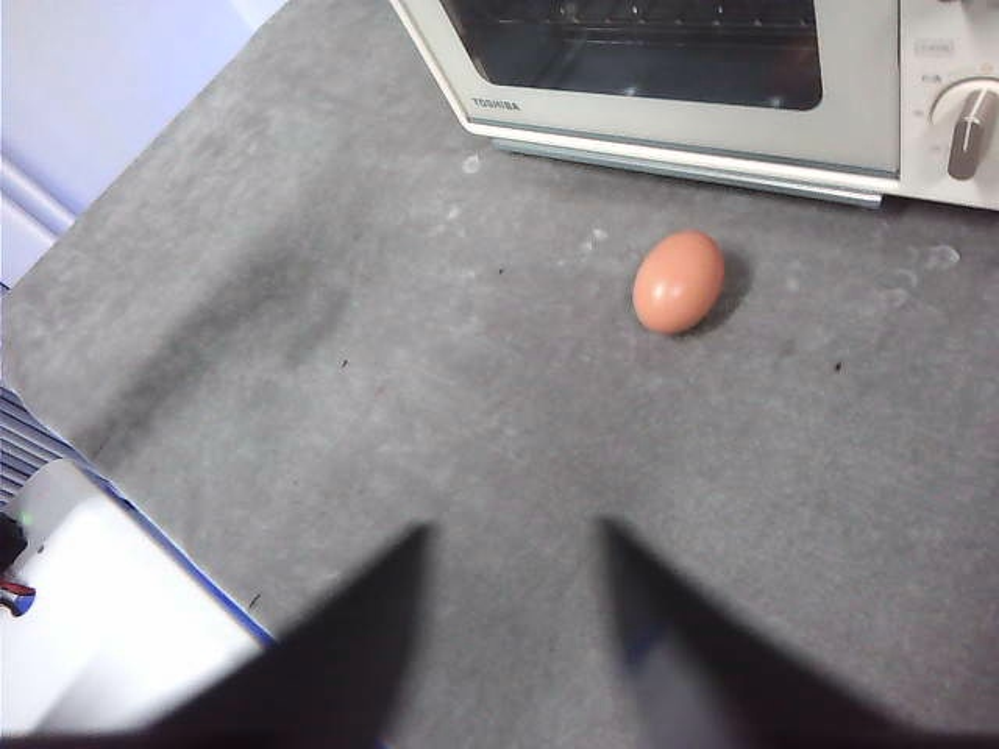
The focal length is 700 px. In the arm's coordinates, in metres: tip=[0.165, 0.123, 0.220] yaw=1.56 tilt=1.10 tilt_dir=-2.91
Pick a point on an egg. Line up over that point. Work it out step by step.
Egg: at (678, 283)
Going straight down, the gripper lands: below the image
Offset right in the image: about 0.019 m
Offset up in the image: about 0.200 m
Image right, in the arm's axes = (cos(yaw), sin(yaw)) = (cos(1.56), sin(1.56)) = (0.011, 1.000)
Image up, in the arm's axes = (-sin(yaw), cos(yaw)) = (-1.000, 0.011)
Move = offset right * image right + offset up * image up = 0.019 * (0.011, 1.000) + 0.200 * (-1.000, 0.011) = (-0.200, 0.021) m
Goal = tip + move = (0.165, 0.123) + (-0.200, 0.021) = (-0.035, 0.144) m
Distance to move = sqrt((-0.200)^2 + 0.021^2) = 0.201 m
Lined up already (within 0.02 m)? 0.201 >= 0.02, so no
